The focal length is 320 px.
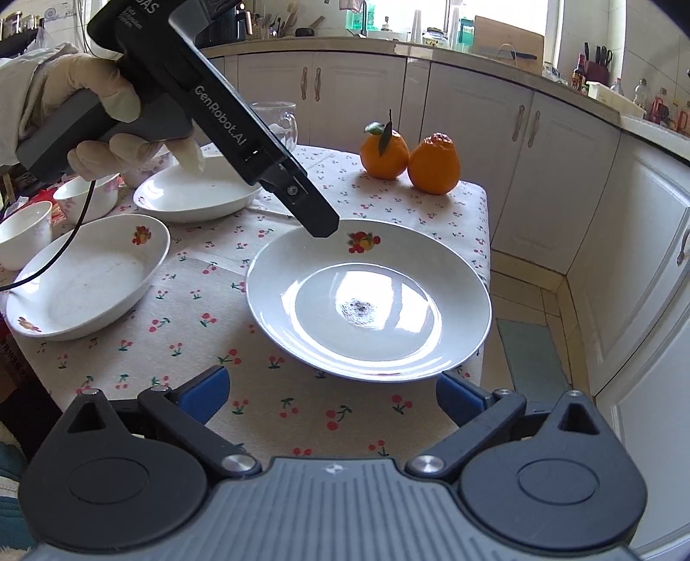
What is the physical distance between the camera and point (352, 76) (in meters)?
0.995

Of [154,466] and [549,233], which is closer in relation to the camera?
[154,466]

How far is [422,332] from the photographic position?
0.726 feet

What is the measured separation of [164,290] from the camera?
247 millimetres

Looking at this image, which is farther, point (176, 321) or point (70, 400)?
point (176, 321)

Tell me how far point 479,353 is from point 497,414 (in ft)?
0.532

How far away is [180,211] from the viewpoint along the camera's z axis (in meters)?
0.294

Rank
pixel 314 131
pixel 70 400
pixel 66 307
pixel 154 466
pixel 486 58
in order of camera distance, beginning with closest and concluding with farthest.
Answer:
pixel 154 466, pixel 70 400, pixel 66 307, pixel 486 58, pixel 314 131

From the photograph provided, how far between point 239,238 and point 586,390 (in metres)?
0.994

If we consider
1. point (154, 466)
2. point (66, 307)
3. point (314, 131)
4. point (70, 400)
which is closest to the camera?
point (154, 466)

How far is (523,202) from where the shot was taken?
40.35 inches

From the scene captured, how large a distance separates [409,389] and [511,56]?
1.545 meters

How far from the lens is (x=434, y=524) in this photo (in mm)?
40

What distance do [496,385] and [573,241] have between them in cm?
69.9

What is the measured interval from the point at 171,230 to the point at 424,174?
0.342 metres

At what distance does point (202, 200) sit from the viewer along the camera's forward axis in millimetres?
379

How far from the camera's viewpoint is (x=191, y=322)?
0.225 metres

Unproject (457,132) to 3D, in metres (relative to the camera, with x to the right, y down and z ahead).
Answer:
(0.441, -0.589, 0.984)

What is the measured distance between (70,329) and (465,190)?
0.535m

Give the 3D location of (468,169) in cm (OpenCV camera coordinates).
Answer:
(49.3, -47.1, 105.2)

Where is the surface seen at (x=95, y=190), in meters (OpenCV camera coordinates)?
(-0.300, -0.132, 0.303)

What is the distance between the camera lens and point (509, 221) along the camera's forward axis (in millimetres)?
1096

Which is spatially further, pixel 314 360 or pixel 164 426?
pixel 314 360
